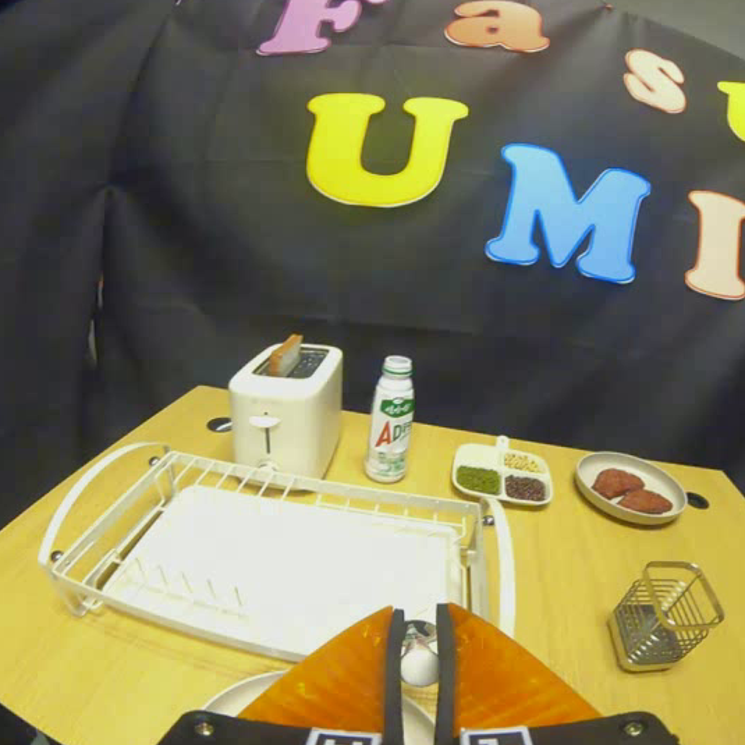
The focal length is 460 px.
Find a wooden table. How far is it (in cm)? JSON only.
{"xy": [82, 673], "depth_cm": 25.9}
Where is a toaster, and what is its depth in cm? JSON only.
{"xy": [284, 408], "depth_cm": 51.7}
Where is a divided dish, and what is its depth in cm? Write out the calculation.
Location: (503, 474)
Edge pixels: (455, 458), (552, 483)
Span in pixels = √((552 - 455)² + (483 - 458)²) = 100 px
Real span ≈ 16.2 cm
Depth = focal length · real span / span in pixels = 460 · 16.2 / 100 = 74.5 cm
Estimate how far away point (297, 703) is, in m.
0.08
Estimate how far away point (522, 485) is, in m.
0.68
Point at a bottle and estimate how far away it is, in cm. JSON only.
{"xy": [390, 419], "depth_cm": 58.0}
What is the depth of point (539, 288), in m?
0.88
